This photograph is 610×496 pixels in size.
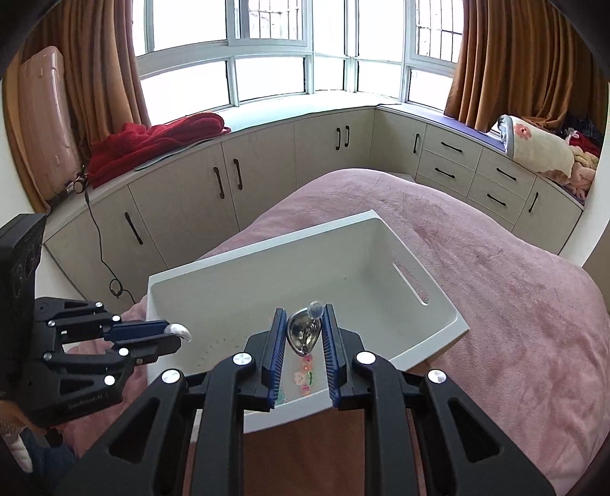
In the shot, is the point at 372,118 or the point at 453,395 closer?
the point at 453,395

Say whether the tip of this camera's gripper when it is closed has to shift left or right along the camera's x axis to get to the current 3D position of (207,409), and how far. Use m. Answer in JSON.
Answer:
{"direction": "left", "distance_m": 0.027}

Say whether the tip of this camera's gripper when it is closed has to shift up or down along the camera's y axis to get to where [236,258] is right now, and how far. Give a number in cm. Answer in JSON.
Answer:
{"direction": "up", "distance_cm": 3.1}

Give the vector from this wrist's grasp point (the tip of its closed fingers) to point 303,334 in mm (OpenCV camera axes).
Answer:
(-2, 2, -21)

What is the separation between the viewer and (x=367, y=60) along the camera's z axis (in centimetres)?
151.0

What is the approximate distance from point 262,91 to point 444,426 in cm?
178.1

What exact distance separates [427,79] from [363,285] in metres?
1.962

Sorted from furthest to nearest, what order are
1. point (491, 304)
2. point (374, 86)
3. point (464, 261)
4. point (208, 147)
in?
point (374, 86)
point (208, 147)
point (464, 261)
point (491, 304)

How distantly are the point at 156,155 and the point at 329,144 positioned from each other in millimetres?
849

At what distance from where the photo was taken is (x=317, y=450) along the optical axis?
7.12 inches

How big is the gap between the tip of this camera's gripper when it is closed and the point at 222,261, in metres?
0.146

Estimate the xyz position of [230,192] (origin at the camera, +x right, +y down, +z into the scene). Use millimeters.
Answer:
(-289, -238, 859)

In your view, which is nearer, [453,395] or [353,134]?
[453,395]

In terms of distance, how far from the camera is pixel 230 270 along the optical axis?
250 mm

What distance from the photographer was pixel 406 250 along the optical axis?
0.241 metres

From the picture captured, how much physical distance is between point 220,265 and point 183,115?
133.8 cm

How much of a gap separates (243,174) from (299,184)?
1.140ft

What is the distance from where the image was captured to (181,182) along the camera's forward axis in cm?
68.4

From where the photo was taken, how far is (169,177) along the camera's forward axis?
0.639m

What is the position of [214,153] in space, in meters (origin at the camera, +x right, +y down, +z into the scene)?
(-0.315, -0.348, 0.717)

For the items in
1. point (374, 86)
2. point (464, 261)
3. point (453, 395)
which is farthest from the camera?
point (374, 86)

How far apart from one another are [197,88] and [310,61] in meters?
0.910

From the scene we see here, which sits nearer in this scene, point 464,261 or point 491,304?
point 491,304

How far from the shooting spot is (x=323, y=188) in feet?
1.634

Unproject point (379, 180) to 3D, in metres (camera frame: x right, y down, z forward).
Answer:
(0.168, -0.165, 0.492)

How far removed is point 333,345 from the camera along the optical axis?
3.31 inches

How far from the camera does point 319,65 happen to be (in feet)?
4.899
